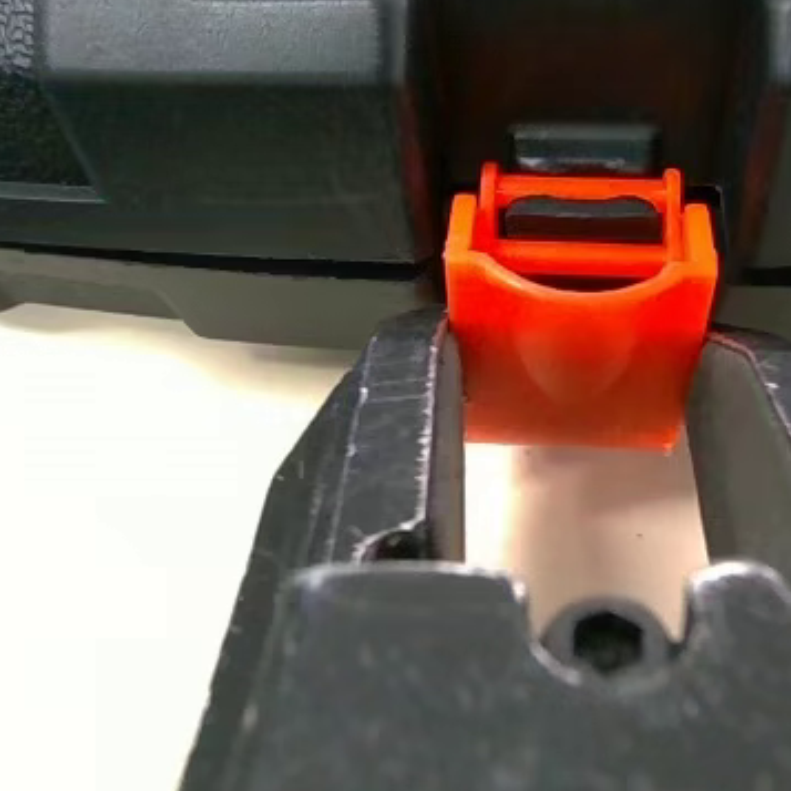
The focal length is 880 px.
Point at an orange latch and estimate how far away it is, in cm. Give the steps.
Location: (579, 329)
Edge pixels: (446, 302), (712, 312)
Size in pixels = √((712 − 446)² + (312 − 302)²) = 266 px
Actual size ≈ 2.7 cm
Distance = focal length × actual size / size in pixels = 880 × 2.7 / 266 = 8.9 cm
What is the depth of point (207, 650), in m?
0.11
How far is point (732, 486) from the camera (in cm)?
8.3
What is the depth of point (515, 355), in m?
0.09
